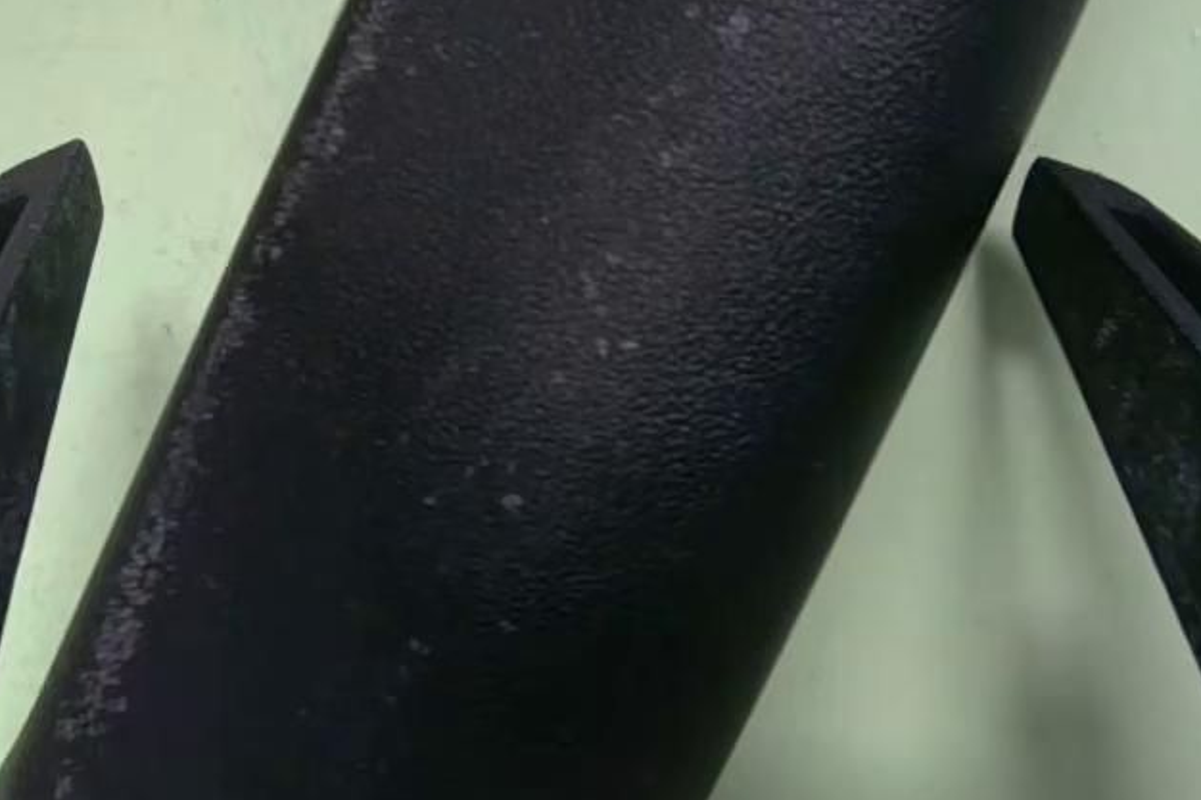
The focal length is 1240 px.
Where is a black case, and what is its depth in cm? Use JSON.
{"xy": [628, 259], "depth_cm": 11.1}
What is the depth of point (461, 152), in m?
0.120
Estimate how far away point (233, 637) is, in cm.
12.5
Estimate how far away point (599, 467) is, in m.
0.112
